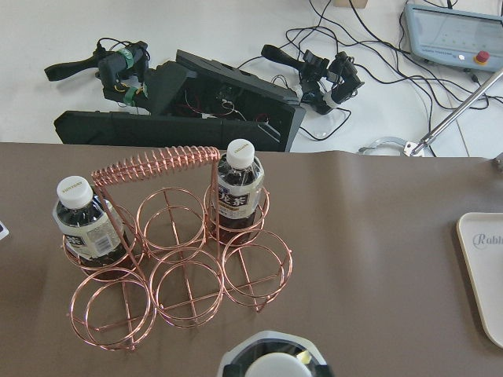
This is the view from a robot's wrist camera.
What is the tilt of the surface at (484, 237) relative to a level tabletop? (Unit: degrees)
1
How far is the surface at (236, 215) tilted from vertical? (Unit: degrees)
5
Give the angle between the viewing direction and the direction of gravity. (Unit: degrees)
28
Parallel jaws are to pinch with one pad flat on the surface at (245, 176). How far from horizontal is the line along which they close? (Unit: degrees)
49
